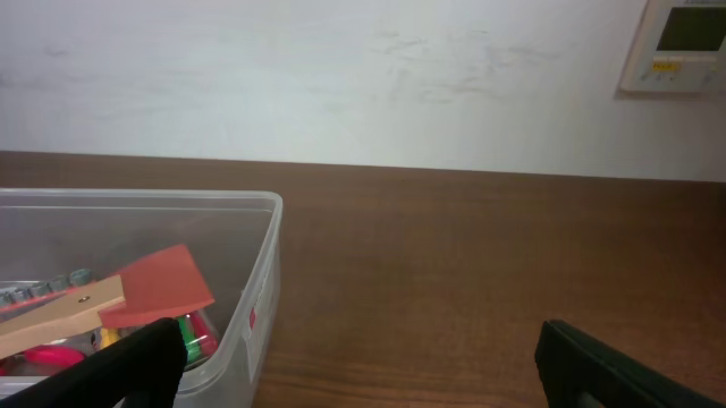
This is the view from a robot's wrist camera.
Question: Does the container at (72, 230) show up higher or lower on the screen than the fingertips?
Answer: higher

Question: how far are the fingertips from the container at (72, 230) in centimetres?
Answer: roughly 35.5 centimetres

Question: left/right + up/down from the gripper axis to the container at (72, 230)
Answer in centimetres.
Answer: 26.5 centimetres to the left, 9.0 centimetres down

